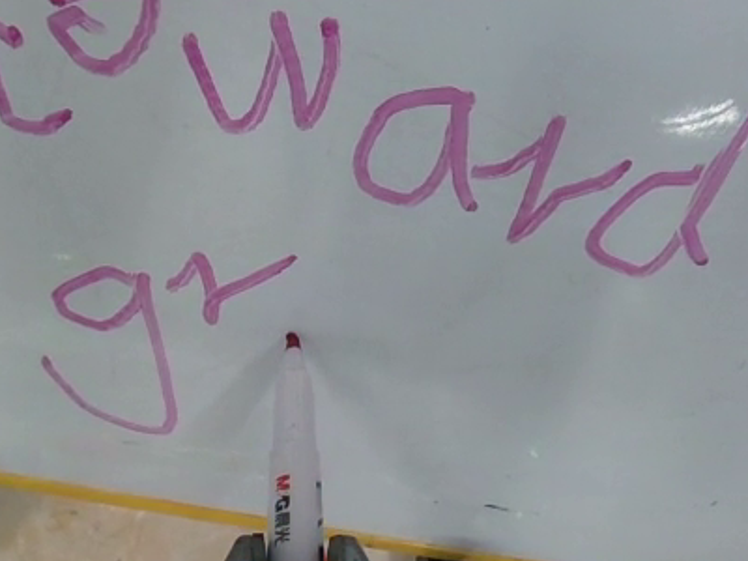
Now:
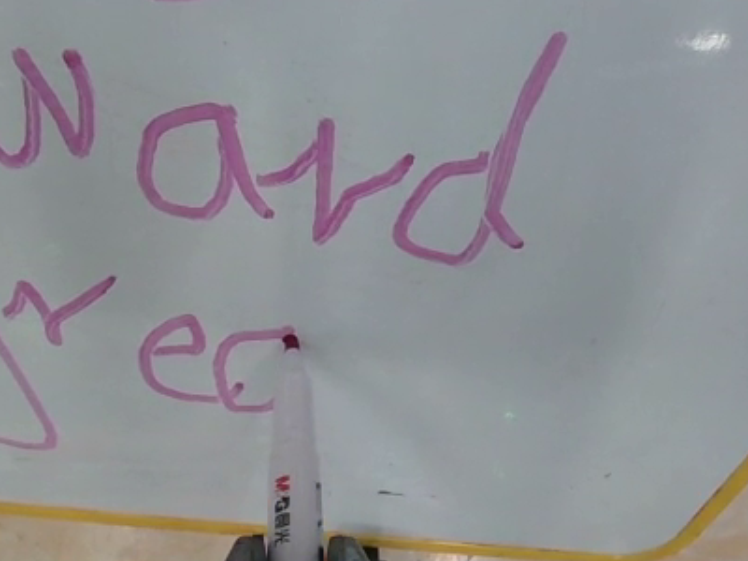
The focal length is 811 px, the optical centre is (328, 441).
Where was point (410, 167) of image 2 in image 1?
[625, 173]
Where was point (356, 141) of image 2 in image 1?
[581, 141]
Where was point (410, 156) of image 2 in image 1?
[628, 162]
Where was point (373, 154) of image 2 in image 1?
[593, 156]
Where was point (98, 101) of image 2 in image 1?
[340, 74]
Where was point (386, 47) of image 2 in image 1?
[641, 49]
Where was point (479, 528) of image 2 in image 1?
[574, 547]
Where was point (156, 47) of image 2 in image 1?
[417, 25]
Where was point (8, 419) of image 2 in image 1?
[132, 399]
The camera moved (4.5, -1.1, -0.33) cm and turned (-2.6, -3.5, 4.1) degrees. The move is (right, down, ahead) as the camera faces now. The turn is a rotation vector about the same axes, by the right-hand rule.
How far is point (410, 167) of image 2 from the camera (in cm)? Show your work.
Same point in image 1: (625, 173)
Lens distortion: small
Without the rotation = (625, 173) rotated by (2.6, 3.5, -4.1) degrees = (666, 101)
Disparity in x = 666 − 410 = 256 px
Pixels from centre = 666 − 328 = 338 px
Depth = (focal length × move right − pixels from centre × move ahead) ÷ disparity = (811 × 4.5 − 338 × (-0.33)) ÷ 256 = (3649.5 − (-111.54)) ÷ 256 = 3761.04 ÷ 256 = 14.7 cm
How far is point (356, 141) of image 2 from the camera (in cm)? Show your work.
Same point in image 1: (581, 141)
Lens distortion: small
Without the rotation = (581, 141) rotated by (2.6, 3.5, -4.1) degrees = (617, 72)
Disparity in x = 617 − 356 = 261 px
Pixels from centre = 617 − 328 = 289 px
Depth = (focal length × move right − pixels from centre × move ahead) ÷ disparity = (811 × 4.5 − 289 × (-0.33)) ÷ 261 = (3649.5 − (-95.37)) ÷ 261 = 3744.87 ÷ 261 = 14.3 cm
